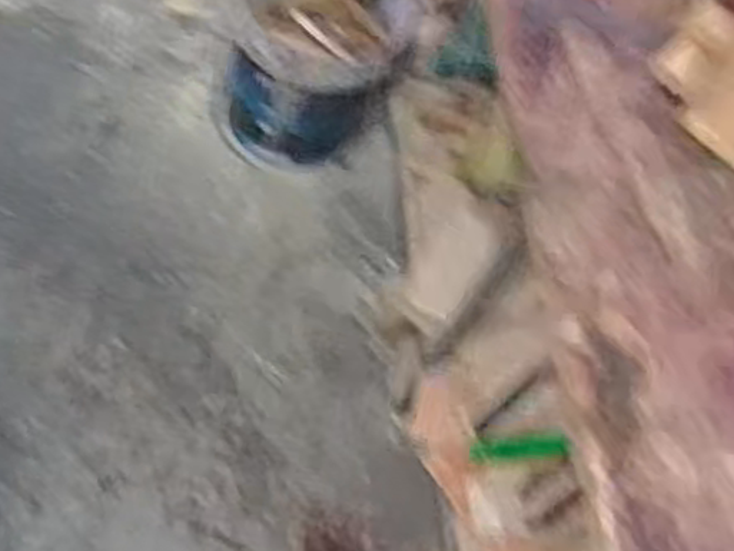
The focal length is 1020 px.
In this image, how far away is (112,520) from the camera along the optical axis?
4.585 feet

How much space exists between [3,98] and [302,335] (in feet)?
2.086

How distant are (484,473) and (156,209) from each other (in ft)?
2.221

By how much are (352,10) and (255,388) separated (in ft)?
1.995

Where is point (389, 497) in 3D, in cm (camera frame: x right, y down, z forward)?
(2.4, 31.5, 151.4)

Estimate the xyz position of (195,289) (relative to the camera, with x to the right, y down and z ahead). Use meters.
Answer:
(-0.277, 0.022, 1.604)

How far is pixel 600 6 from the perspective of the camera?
1.079 m

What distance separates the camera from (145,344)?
1.528 metres

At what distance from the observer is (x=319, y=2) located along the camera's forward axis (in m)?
1.520

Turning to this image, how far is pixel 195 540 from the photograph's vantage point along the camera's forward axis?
142.4 cm

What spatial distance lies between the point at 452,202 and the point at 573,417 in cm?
68.5

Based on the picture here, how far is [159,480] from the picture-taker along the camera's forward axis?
1446mm

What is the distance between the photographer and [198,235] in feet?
5.416

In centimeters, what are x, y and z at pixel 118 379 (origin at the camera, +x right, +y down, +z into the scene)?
(-37.2, 15.3, 149.1)

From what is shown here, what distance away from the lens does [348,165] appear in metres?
1.719

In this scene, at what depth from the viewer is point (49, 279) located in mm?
1504
